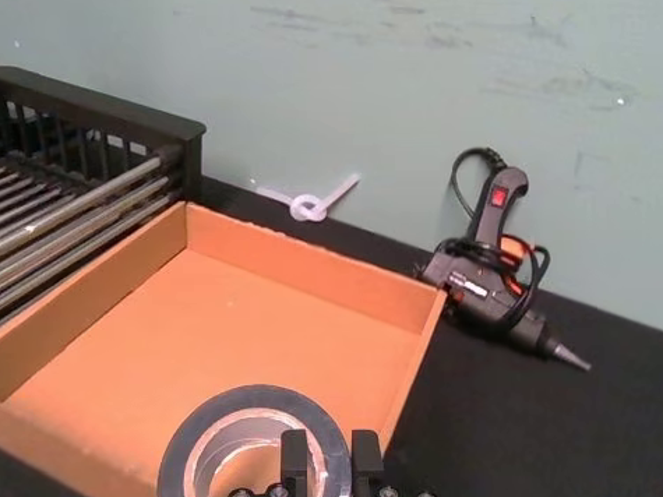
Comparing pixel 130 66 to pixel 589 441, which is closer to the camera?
pixel 589 441

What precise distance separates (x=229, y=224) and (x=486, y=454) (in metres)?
0.228

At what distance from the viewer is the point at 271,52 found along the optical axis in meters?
0.444

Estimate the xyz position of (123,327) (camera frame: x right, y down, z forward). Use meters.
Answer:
(-0.131, 0.050, 0.340)

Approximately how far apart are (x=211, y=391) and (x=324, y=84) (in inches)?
10.07

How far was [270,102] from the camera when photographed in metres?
0.466

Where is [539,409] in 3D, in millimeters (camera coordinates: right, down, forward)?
(127, 99, 335)

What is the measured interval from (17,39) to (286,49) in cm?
30.7

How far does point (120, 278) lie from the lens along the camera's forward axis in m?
0.351

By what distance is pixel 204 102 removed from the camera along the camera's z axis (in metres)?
0.493

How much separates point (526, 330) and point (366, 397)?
124mm

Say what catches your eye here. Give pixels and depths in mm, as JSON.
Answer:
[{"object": "brown box", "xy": [211, 316], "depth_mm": 361}, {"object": "silver tape", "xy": [212, 444], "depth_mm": 178}]

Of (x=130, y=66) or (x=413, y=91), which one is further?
(x=130, y=66)

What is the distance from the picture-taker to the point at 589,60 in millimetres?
360

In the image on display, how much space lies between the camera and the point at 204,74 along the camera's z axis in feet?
1.572

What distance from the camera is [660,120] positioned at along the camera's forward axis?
360 mm

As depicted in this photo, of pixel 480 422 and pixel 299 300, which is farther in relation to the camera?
pixel 299 300

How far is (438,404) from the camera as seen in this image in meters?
0.328
